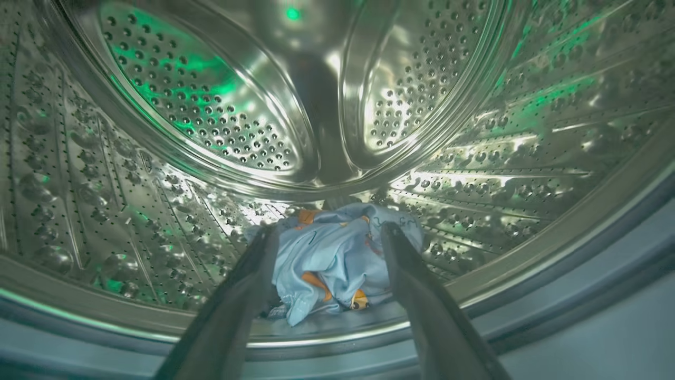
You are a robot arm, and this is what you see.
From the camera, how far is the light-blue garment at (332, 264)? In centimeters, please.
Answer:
19.7
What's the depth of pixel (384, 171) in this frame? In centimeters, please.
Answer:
40.2
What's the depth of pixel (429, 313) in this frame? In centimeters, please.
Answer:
6.8
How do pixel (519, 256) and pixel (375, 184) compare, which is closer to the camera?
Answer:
pixel (519, 256)
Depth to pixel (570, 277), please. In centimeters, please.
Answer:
12.7
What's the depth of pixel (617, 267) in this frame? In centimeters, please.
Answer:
11.4
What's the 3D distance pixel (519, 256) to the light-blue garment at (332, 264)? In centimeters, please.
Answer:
12.4
